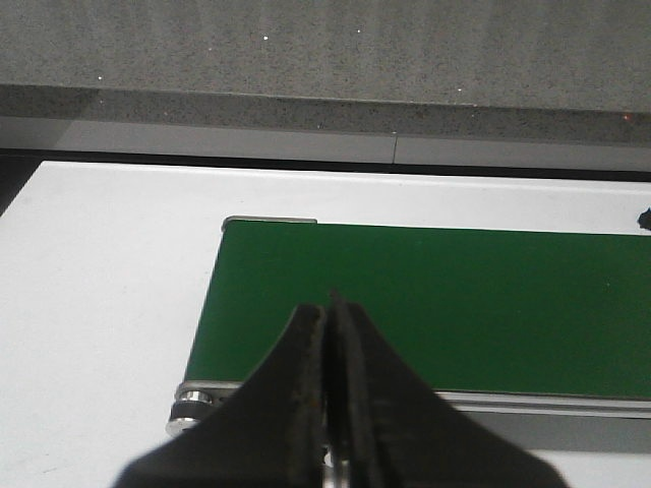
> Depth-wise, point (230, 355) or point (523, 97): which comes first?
point (230, 355)
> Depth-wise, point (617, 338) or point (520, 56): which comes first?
point (617, 338)
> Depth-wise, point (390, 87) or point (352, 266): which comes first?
point (352, 266)
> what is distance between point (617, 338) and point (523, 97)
293 mm
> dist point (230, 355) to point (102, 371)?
129 mm
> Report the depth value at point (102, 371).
385 mm
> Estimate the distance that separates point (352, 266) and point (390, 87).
249 mm
